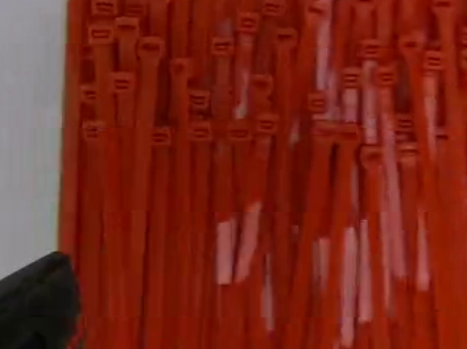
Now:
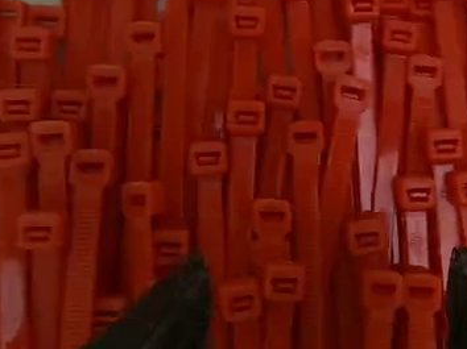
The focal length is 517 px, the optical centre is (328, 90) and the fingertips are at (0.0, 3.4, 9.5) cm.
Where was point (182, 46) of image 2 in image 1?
out of view
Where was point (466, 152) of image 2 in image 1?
[384, 53]
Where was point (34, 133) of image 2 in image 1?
[116, 24]
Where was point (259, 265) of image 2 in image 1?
[251, 112]
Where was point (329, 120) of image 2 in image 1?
[300, 27]
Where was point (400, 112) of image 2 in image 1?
[346, 25]
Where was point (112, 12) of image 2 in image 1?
out of view
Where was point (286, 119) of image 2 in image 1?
[273, 25]
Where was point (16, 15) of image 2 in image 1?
out of view
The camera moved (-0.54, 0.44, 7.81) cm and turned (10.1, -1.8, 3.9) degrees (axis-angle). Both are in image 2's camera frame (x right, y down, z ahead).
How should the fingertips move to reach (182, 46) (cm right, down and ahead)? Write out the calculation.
In image 1: out of view, so can't triangulate
Depth ≈ 13.3 cm
Right of the camera = (x − centre x) × depth / focal length = (182 − 328) × 13.3 / 517 = -3.8 cm
Down from the camera = (y − centre y) × depth / focal length = (46 − 90) × 13.3 / 517 = -1.1 cm
Offset = (right, down, depth) − fingertips = (-3.8, -1.1, 13.3) − (0.0, 3.4, 9.5) = (-3.8, -4.5, 3.8) cm
If I closed now, would that point be between the fingertips? no
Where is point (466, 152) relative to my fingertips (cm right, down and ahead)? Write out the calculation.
In image 1: (384, 53)
Lens distortion: small
Corrected for the turn = (384, 53) rotated by (-10.1, 1.8, -3.9) degrees = (401, 140)
Parallax in x = 401 − 466 = -65 px
Pixels from centre = 401 − 328 = 73 px
Depth = (focal length × move right − pixels from centre × move ahead) / parallax = (517 × (-0.54) − 73 × 7.81) / (-65) = (-279.18 − 570.13) / (-65) = -849.31 / (-65) = 13.1 cm
Right of the camera = (x − centre x) × depth / focal length = (466 − 328) × 13.1 / 517 = 3.5 cm
Down from the camera = (y − centre y) × depth / focal length = (152 − 90) × 13.1 / 517 = 1.6 cm
Offset = (right, down, depth) − fingertips = (3.5, 1.6, 13.1) − (0.0, 3.4, 9.5) = (3.5, -1.8, 3.6) cm
If I closed now, would that point be between the fingertips? no
